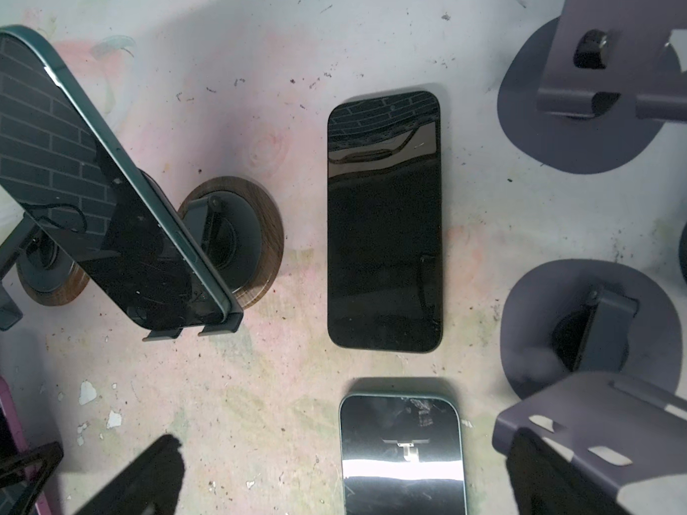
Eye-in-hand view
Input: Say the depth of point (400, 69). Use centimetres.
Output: Around 22.0 centimeters.
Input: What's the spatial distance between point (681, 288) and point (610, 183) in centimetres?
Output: Around 6.0 centimeters.
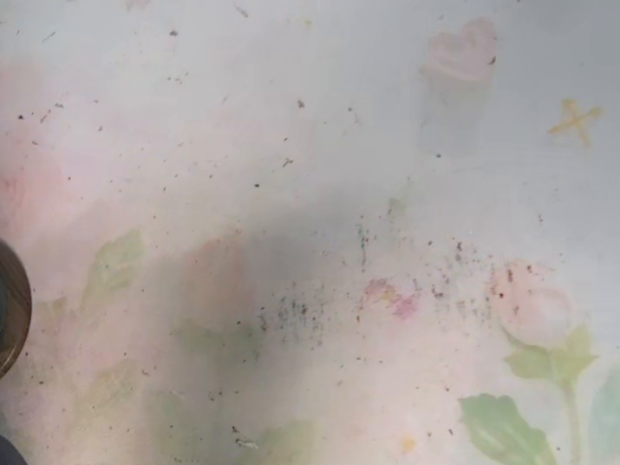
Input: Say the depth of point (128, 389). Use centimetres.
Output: Around 31.1 centimeters.
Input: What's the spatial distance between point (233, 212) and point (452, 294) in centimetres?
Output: Around 12.3 centimeters.
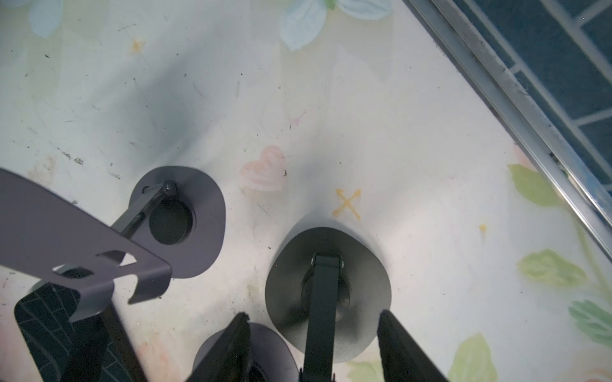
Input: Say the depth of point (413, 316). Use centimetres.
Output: Around 15.6 centimeters.
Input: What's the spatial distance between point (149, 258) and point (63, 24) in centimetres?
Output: Around 22.3 centimeters.
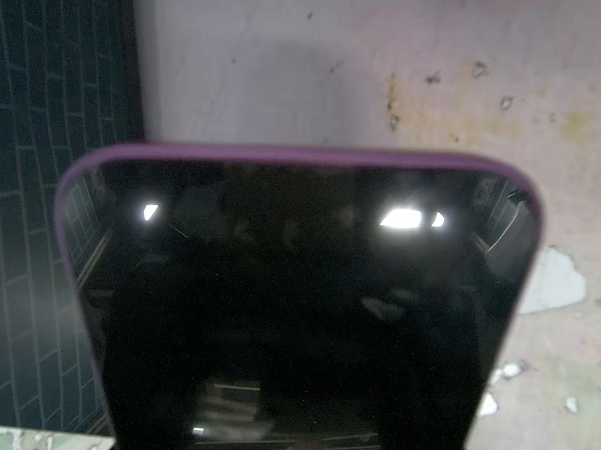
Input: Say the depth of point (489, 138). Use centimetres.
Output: Around 8.6 centimeters.
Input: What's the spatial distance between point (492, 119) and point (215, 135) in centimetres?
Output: Around 7.5 centimeters.
